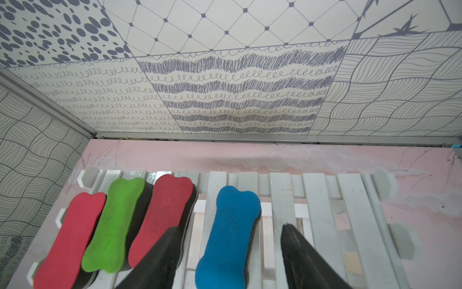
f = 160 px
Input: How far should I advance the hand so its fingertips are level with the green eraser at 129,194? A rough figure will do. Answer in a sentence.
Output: The green eraser at 129,194 lies ahead of the gripper tips, along the gripper axis, by 5 cm.
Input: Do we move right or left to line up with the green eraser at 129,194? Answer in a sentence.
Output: The green eraser at 129,194 is positioned to the gripper's left.
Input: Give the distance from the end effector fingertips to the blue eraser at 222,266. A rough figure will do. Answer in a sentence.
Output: The gap from the gripper tips to the blue eraser at 222,266 is around 3 cm.
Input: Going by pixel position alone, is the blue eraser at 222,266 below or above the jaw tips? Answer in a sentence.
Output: In the photo, the blue eraser at 222,266 is below the jaw tips.
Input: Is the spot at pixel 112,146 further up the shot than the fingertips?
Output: Yes.
